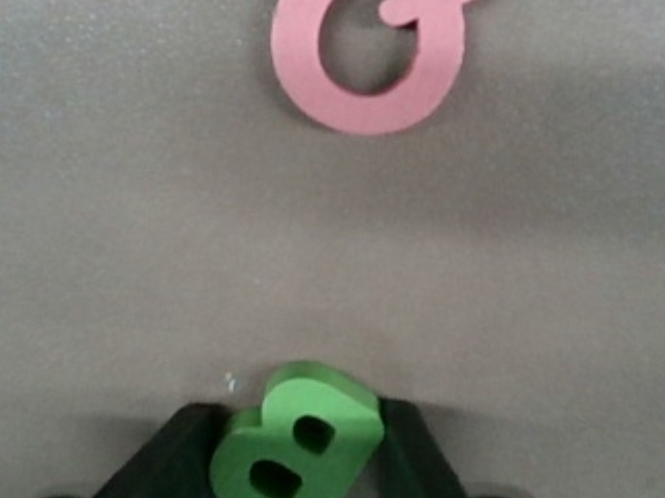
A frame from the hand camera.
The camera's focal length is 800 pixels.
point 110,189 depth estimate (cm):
15
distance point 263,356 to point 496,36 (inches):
3
